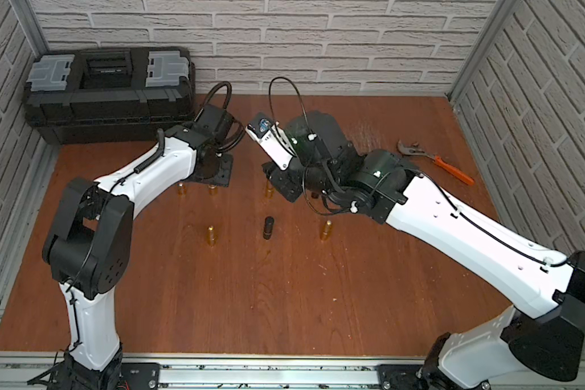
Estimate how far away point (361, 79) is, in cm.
123.2
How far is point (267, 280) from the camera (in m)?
0.887
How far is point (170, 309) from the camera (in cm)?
84.4
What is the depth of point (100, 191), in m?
0.529
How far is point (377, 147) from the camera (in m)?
1.109
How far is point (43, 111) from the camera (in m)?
0.989
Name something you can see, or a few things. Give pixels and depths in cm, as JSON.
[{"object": "black plastic toolbox", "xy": [113, 93], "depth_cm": 98.3}]
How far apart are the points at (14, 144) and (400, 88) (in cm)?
109.0
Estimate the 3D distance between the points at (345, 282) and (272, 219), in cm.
20.5
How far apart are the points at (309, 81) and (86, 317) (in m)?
0.898
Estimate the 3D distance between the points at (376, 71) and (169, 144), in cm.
78.3
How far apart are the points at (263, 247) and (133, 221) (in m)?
0.479
